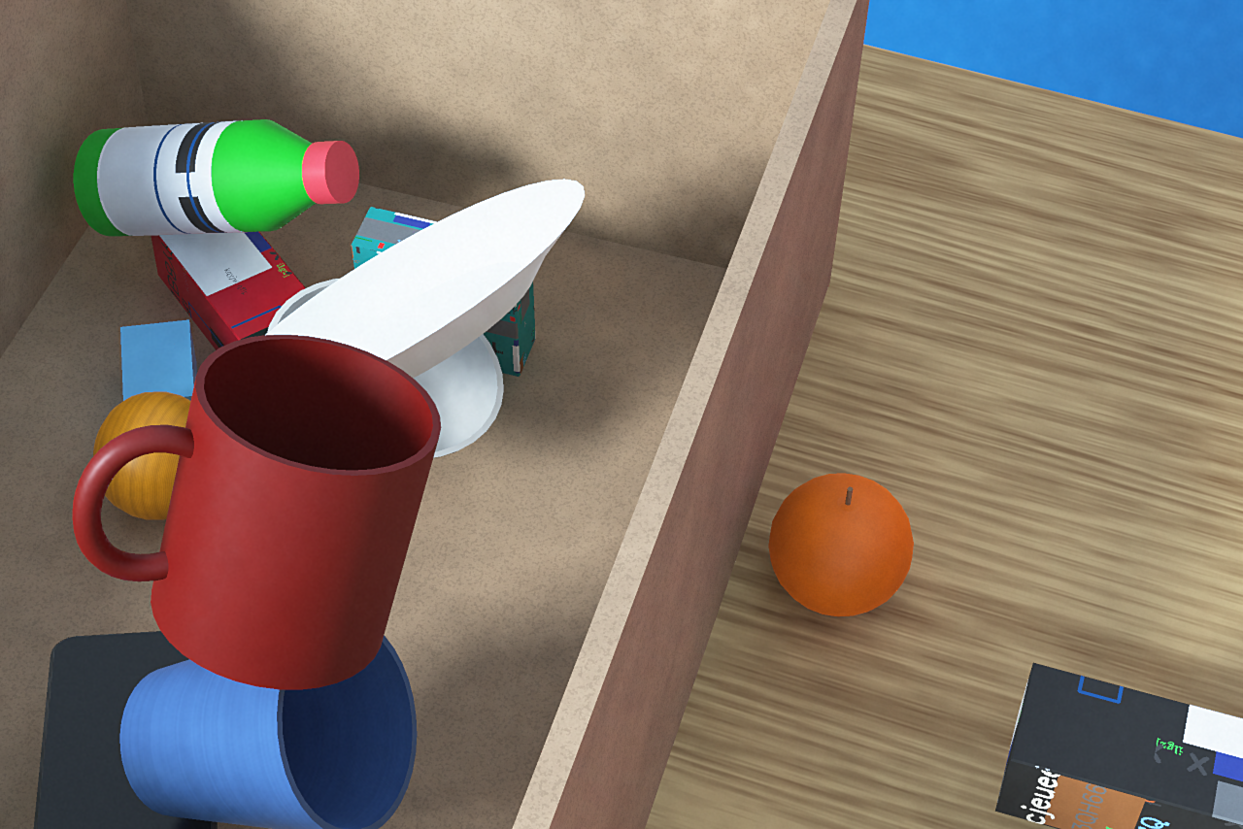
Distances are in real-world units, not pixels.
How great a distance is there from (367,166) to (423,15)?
0.120m

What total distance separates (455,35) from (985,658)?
406 mm

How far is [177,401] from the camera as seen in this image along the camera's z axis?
103.9 cm

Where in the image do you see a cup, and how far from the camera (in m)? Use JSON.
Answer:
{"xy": [239, 755], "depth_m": 0.824}

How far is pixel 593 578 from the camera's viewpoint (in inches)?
41.21

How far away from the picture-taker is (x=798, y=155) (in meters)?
0.923

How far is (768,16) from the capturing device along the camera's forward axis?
3.453 ft

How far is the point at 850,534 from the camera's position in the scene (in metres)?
0.997

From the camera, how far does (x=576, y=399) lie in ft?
3.675

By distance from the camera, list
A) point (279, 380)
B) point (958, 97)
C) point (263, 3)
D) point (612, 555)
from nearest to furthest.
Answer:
point (279, 380)
point (612, 555)
point (263, 3)
point (958, 97)

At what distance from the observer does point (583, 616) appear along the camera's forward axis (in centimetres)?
103.2

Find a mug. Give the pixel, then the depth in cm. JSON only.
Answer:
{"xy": [272, 525], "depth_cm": 76.2}

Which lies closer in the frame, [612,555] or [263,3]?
[612,555]

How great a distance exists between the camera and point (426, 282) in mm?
1028

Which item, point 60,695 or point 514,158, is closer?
point 60,695

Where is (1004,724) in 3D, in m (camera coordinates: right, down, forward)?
(0.173, 0.140, 1.003)

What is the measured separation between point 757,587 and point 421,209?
30.4 centimetres

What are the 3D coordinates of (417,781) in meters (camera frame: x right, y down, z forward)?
(-0.089, 0.161, 0.971)

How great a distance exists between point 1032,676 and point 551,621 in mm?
240
